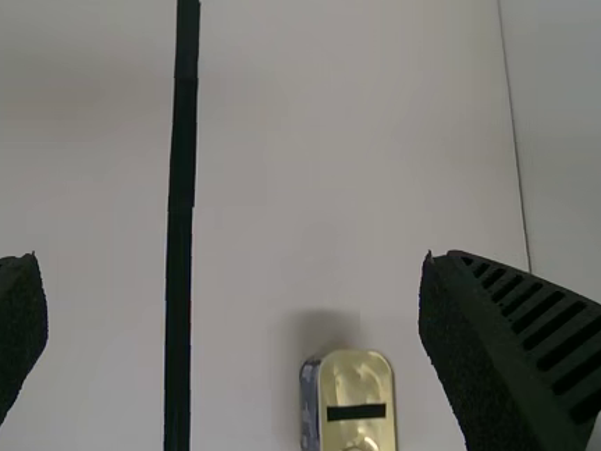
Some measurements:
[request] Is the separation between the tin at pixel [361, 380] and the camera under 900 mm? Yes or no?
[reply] Yes
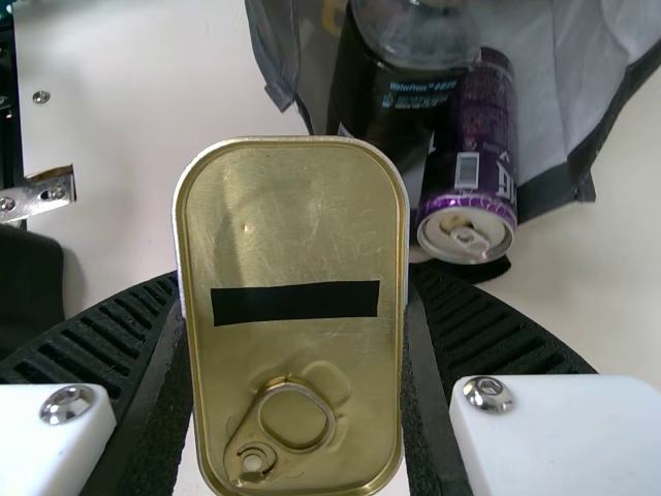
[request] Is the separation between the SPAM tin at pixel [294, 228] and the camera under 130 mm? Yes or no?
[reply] Yes
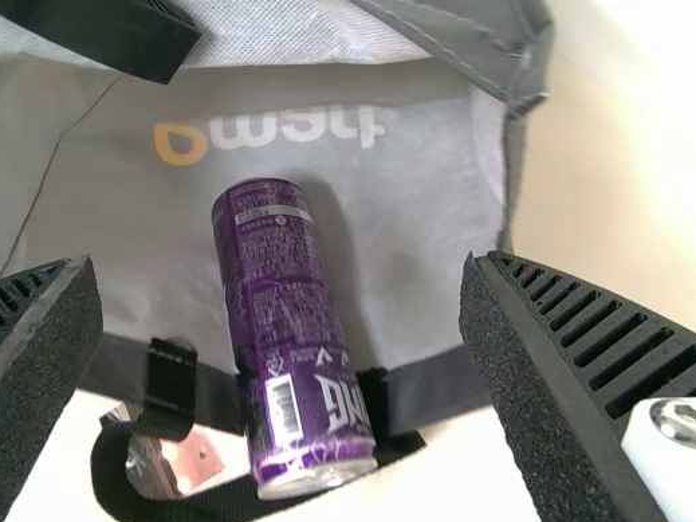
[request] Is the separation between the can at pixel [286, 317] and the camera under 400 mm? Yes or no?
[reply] Yes
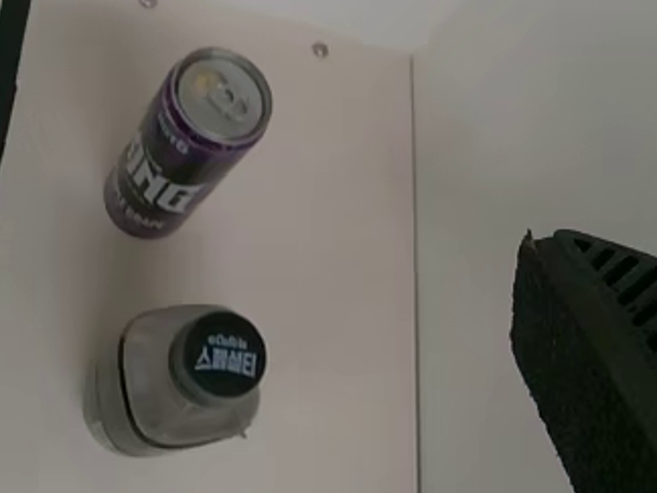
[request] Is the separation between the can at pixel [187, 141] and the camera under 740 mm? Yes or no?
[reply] Yes
